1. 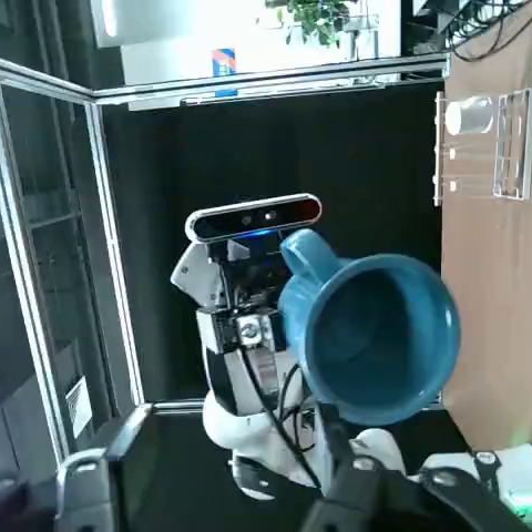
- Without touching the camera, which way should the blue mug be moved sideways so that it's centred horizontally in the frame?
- left
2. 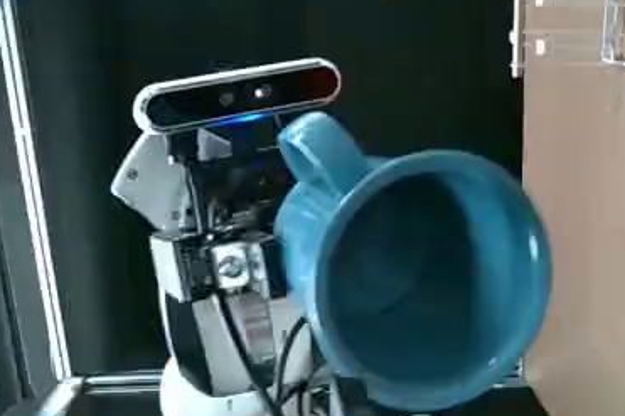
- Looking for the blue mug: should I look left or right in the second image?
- right
